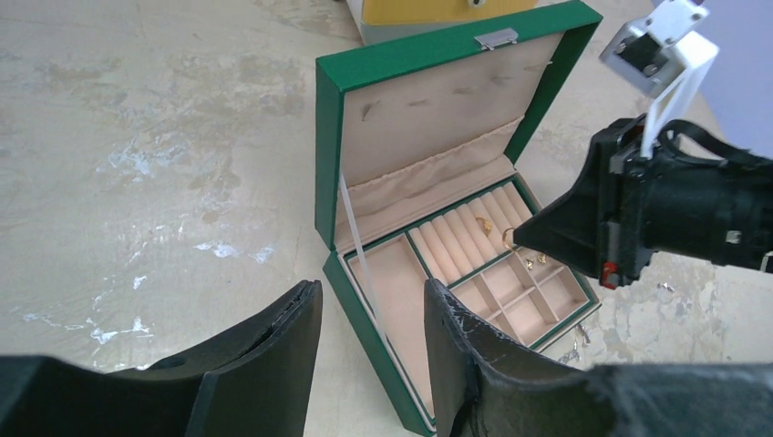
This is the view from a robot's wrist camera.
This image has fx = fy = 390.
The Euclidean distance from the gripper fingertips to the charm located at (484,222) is 10.4 inches.
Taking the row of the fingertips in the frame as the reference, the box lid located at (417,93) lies above it.
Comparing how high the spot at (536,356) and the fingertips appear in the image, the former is lower.
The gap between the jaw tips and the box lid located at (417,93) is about 6.5 inches.
